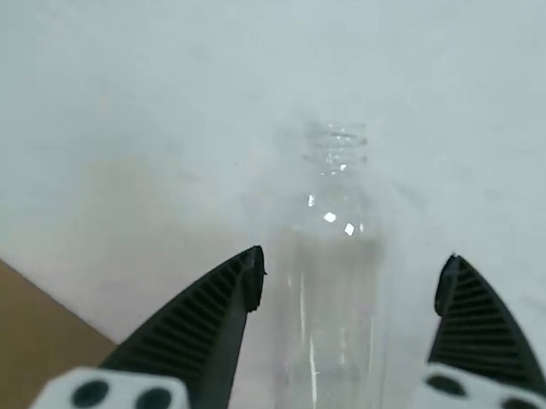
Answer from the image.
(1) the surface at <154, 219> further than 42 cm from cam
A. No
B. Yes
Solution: A.
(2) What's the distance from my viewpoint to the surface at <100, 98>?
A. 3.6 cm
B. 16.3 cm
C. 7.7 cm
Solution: B.
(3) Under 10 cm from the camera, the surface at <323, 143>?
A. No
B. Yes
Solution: A.
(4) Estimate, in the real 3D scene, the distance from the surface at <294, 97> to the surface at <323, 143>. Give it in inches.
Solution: 0.8 in
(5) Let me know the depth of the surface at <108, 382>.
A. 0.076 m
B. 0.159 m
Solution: A.
